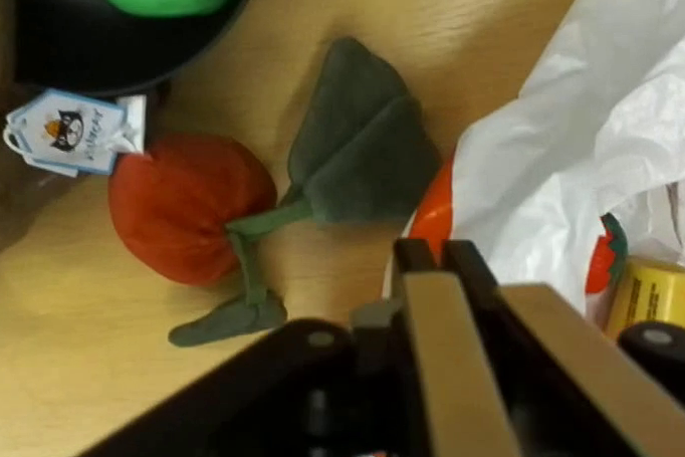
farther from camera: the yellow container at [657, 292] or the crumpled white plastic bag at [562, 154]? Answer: The yellow container.
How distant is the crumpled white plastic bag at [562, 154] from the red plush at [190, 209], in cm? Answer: Roughly 16.8cm.
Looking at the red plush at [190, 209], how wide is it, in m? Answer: Roughly 0.059m.
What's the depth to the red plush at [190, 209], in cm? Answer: Roughly 34.7cm.
